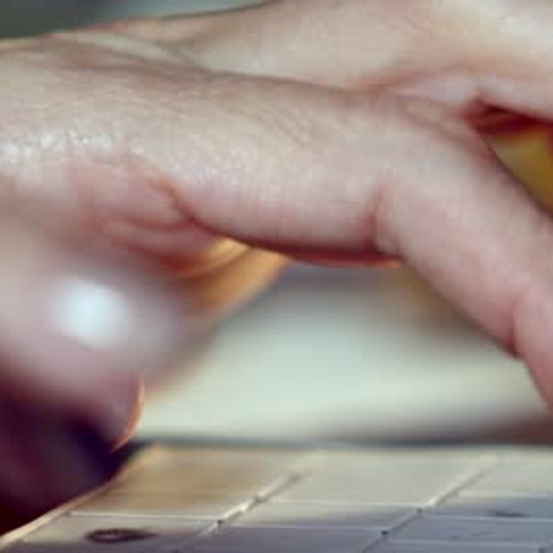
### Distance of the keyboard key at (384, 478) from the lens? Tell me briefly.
The camera is 25.2 cm from the keyboard key at (384, 478).

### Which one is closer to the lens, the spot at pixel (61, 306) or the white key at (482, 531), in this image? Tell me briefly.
Closer: the spot at pixel (61, 306)

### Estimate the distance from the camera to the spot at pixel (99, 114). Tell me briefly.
Roughly 24.9 cm from the viewpoint.

